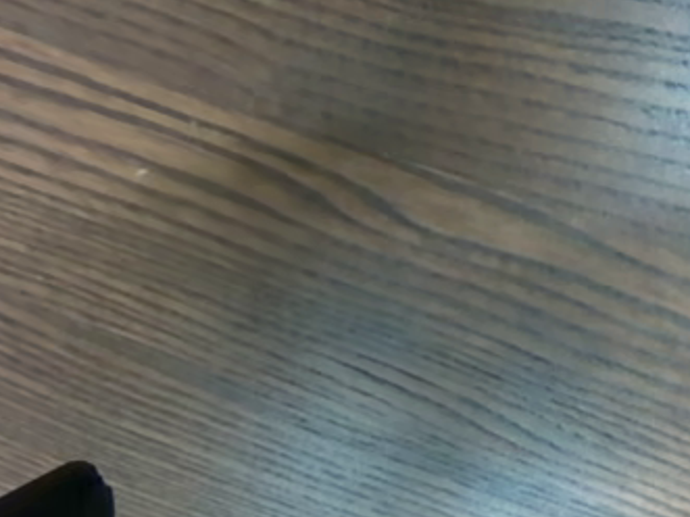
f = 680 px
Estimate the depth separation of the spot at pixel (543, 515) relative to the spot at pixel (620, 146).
30 mm

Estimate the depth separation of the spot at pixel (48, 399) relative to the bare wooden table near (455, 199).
51 mm

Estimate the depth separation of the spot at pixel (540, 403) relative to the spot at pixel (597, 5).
28 mm

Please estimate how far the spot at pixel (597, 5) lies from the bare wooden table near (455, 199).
56 mm

